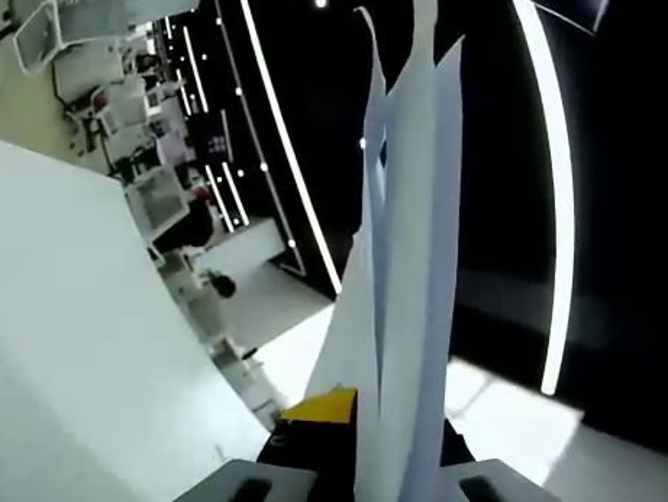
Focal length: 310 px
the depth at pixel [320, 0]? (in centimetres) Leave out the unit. 215.5
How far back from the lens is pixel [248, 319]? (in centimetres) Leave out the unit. 560.6
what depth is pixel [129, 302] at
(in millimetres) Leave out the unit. 390
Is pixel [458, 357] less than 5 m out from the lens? yep
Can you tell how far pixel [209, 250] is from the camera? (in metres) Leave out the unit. 5.521
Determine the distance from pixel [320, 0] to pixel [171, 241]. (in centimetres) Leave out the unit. 248.4
